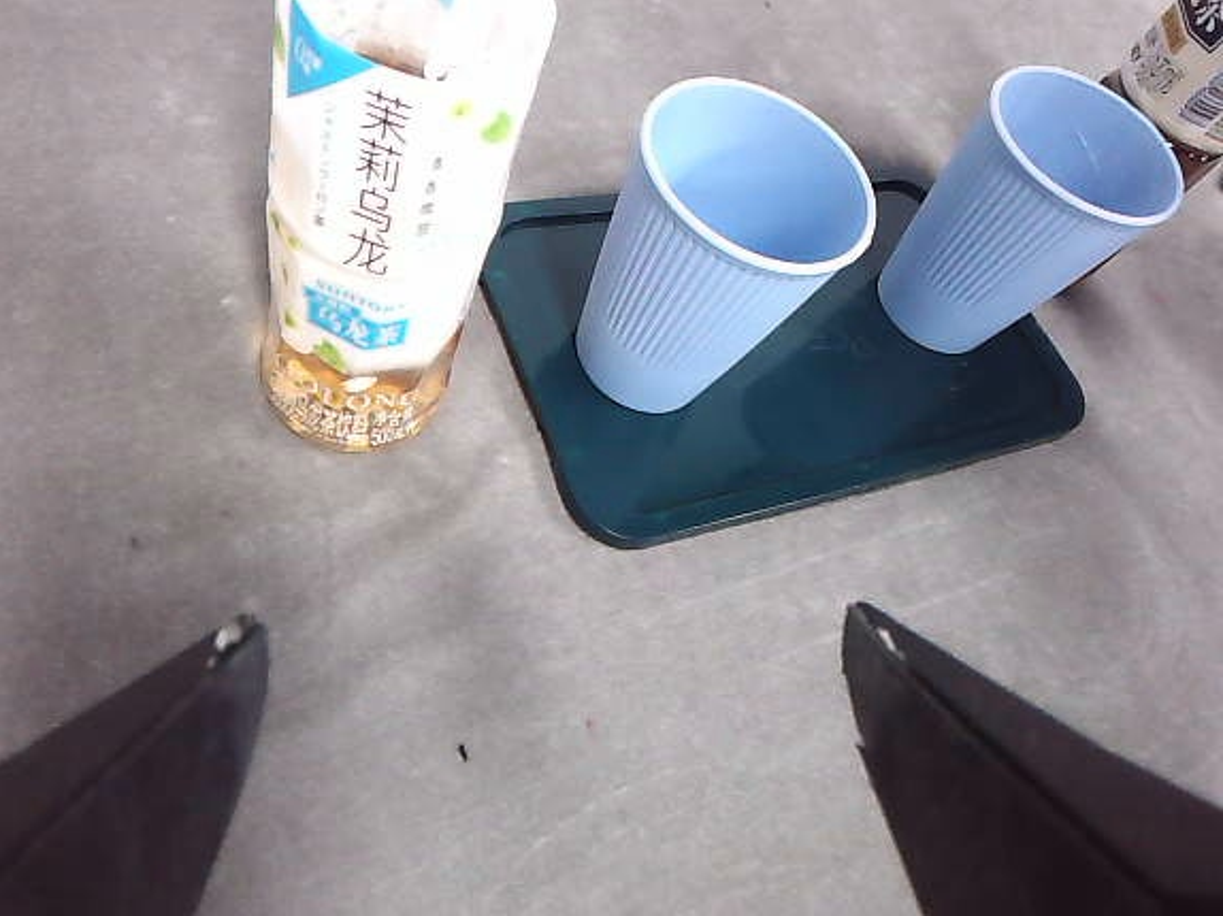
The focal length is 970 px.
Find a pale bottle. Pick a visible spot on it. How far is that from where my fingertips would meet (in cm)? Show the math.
Where the fingertips would meet: pixel (564, 638), depth ≈ 12.3 cm
Pale bottle: pixel (390, 169), depth ≈ 23.3 cm
Ahead = object depth − fingertip depth = 23.3 − 12.3 = 11.0 cm
Right of the fingertips ≈ -4.1 cm
Down from the fingertips ≈ -8.7 cm
Straight-line distance = √(ahead² + right² + down²) = √(11.0² + (-4.1)² + (-8.7)²) = 14.6 cm
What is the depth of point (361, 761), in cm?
29.9
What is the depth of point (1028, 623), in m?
0.402
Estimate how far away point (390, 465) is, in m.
0.353
